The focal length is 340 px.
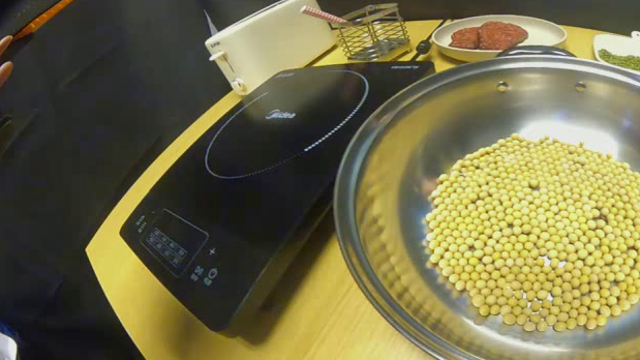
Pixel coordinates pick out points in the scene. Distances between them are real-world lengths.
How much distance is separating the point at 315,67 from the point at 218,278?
34.9cm

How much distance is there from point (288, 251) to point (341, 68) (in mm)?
290

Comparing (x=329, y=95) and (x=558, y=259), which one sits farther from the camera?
(x=329, y=95)

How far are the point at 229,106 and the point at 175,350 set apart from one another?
1.704 ft

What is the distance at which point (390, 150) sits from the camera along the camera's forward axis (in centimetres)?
23.3

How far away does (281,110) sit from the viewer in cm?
38.1

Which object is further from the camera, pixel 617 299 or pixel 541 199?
pixel 541 199

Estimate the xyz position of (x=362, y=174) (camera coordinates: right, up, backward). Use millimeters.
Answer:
(27, 4, -214)

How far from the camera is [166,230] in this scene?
0.987ft

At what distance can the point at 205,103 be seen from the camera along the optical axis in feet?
3.891

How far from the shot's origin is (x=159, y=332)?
275 mm

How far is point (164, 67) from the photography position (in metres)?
1.064

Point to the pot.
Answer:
[555,217]

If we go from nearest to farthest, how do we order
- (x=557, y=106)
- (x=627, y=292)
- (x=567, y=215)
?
(x=627, y=292)
(x=567, y=215)
(x=557, y=106)

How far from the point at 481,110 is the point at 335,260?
0.183 m

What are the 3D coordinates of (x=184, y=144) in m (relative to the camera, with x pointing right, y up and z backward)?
(-0.262, 0.086, -0.598)

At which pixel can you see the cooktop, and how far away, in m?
[255, 171], 0.301 m

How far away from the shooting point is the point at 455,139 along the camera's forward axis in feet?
0.818

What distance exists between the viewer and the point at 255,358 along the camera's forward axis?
212 mm
